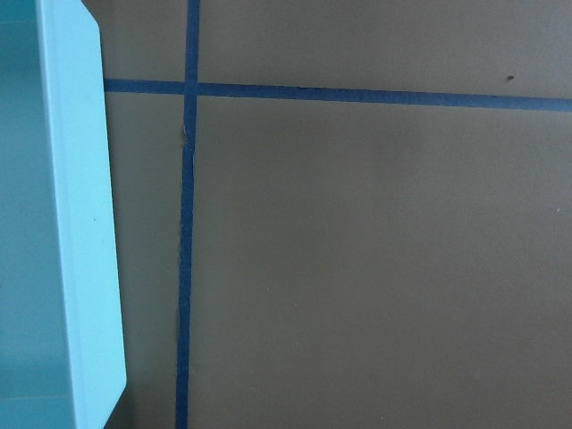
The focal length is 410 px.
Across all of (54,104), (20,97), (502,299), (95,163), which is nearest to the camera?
(54,104)

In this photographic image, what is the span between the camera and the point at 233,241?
34.0 cm

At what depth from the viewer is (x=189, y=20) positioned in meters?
0.328

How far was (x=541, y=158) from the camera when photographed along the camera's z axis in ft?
1.132

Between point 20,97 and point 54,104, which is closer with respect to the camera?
point 54,104

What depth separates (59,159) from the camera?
0.234 metres

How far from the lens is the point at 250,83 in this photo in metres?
0.333

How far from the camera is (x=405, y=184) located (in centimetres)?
34.2

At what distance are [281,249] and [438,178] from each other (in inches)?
5.61

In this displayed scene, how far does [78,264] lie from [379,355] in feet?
0.802

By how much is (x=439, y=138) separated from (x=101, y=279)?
28.4 cm

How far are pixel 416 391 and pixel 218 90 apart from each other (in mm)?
301

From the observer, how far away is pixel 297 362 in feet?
1.140

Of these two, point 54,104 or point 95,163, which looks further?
point 95,163

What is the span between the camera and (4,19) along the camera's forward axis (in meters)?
0.318

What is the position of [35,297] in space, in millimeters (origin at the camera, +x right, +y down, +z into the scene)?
(-204, 68, 334)

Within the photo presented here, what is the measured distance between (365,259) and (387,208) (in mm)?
46

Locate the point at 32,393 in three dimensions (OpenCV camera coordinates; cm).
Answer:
(-21.0, 14.9, 33.9)

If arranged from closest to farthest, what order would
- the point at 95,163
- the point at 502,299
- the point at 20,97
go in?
1. the point at 95,163
2. the point at 20,97
3. the point at 502,299

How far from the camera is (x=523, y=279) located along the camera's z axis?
0.350 metres

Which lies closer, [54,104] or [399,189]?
[54,104]

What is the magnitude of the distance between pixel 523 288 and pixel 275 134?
0.808 feet

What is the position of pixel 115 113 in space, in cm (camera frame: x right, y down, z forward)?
(-13.7, -8.0, 33.0)
